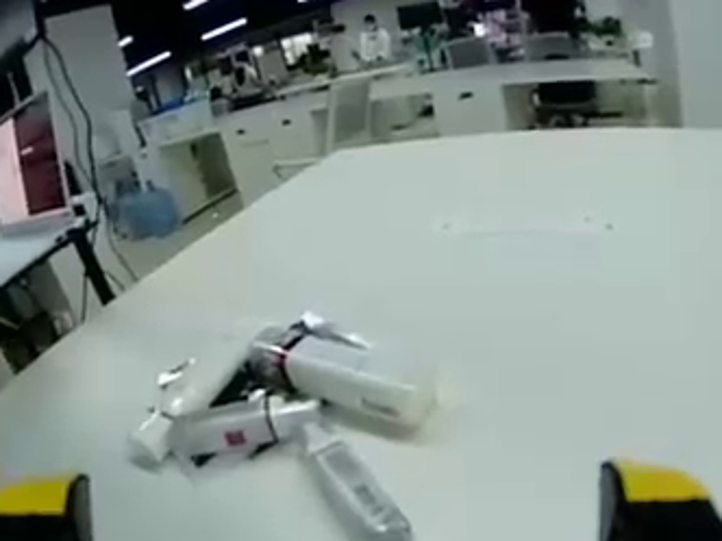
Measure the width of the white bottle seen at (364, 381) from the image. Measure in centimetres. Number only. 4.6
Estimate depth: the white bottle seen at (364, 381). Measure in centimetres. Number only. 32.7
